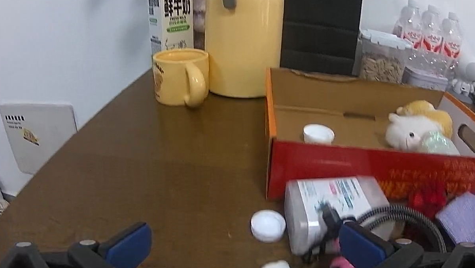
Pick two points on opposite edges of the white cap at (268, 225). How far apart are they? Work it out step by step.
Actual span ≈ 3.0 cm
Edge pixels: (268, 209), (268, 242)
Apparent span = 242 − 209 = 33 px
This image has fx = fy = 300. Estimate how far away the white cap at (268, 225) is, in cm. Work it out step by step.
Depth = focal length × actual span / apparent span = 300 × 3.0 / 33 = 27.3 cm
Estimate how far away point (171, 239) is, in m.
0.24
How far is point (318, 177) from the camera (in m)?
0.27
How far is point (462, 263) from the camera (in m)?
0.07
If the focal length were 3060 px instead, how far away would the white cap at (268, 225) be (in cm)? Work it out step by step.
Depth = focal length × actual span / apparent span = 3060 × 3.0 / 33 = 278.2 cm
